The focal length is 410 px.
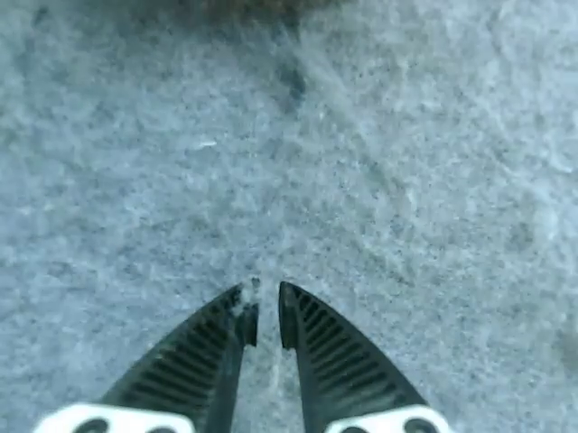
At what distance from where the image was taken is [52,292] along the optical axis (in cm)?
12.2

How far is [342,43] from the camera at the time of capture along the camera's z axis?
0.469ft

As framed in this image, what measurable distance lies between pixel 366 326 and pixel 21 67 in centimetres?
13.8

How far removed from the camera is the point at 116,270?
12.5 centimetres

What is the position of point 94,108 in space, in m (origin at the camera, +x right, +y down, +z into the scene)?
(-0.065, -0.034, 0.130)

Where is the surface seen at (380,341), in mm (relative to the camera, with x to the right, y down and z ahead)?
(27, 41, 134)

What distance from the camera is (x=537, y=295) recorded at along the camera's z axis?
0.466ft

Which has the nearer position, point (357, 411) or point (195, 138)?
point (357, 411)

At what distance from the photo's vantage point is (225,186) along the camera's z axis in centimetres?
13.2

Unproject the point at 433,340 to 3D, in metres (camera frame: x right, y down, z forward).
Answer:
(0.044, 0.041, 0.136)

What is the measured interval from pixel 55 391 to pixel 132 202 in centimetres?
5.9

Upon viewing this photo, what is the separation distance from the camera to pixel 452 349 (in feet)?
0.447

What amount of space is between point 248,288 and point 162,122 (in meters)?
0.061

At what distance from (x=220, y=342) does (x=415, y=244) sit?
74 mm

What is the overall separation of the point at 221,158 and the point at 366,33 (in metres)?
0.068

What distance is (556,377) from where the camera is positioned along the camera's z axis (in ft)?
0.458

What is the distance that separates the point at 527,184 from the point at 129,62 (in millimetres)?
142

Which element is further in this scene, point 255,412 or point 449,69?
point 449,69

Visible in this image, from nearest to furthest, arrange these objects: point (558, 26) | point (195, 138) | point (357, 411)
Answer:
point (357, 411), point (195, 138), point (558, 26)

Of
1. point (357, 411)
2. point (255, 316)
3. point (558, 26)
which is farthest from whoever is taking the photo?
point (558, 26)

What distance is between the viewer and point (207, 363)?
0.294ft

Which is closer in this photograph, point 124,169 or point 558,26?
point 124,169

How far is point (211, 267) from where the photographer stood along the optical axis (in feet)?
0.422
